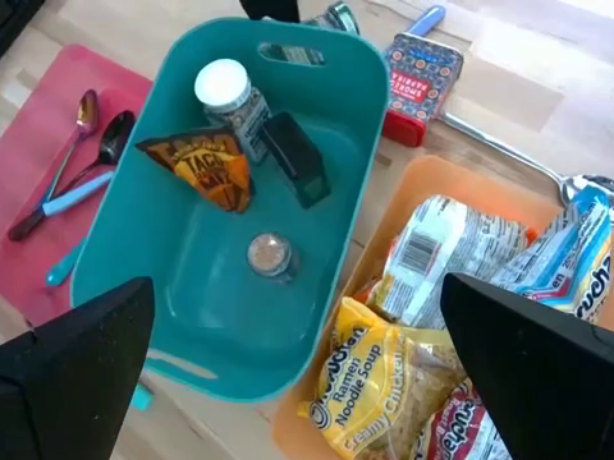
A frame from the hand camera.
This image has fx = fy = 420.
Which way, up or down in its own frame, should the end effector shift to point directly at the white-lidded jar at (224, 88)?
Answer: Up.
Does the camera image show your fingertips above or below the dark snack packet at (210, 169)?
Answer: Below.
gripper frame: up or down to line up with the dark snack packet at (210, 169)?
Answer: Down.
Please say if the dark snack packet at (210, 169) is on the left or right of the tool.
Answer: Left.
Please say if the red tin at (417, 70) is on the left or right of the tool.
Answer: Right.
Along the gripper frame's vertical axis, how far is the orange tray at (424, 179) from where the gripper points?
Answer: Down: 2.8 centimetres.
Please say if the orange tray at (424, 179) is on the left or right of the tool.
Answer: Right.
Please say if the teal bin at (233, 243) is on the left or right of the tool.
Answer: Left.
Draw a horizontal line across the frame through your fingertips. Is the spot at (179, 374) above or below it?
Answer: Below.
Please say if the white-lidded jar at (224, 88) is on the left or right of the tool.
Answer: Left.
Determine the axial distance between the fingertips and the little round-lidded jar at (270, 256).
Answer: 23.3 centimetres.
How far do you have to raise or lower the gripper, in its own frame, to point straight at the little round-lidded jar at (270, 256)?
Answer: Down: 9.3 centimetres.
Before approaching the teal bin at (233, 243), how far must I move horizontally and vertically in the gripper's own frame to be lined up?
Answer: Left: 4.7 centimetres; down: 10.5 centimetres.
